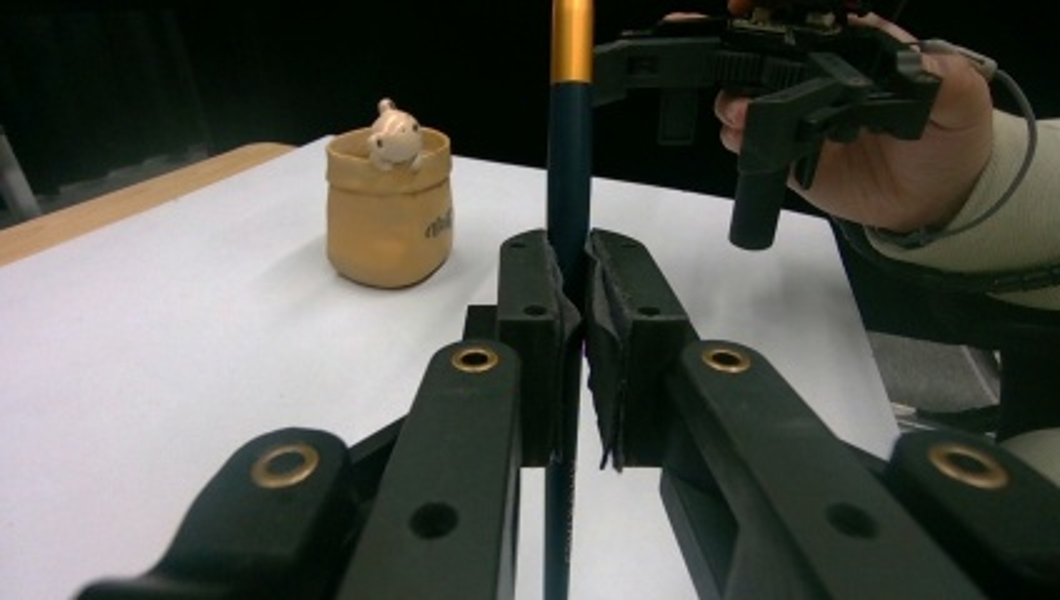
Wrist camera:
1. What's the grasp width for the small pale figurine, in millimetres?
25 mm
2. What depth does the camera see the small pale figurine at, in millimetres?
279 mm
